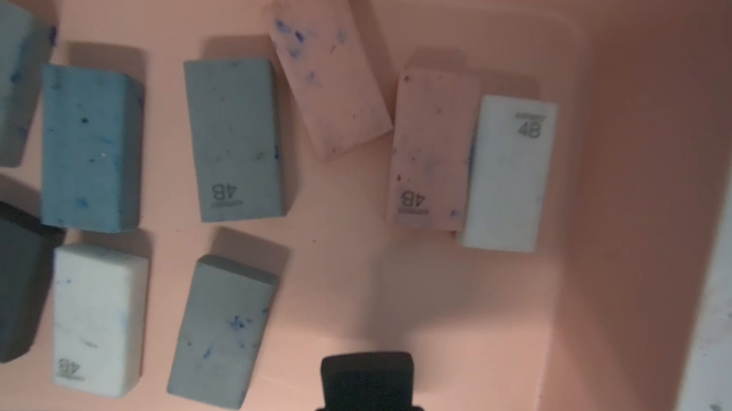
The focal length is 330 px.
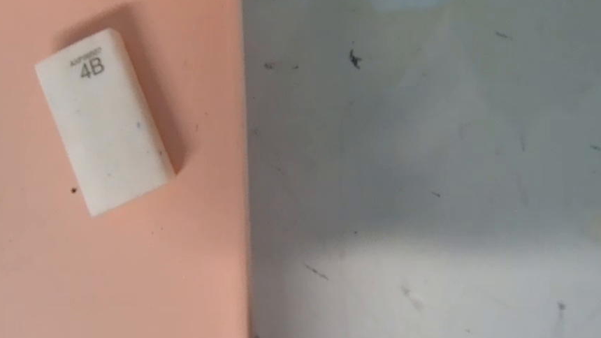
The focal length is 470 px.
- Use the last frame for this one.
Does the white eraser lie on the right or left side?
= left
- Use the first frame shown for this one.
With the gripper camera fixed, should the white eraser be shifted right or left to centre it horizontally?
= right
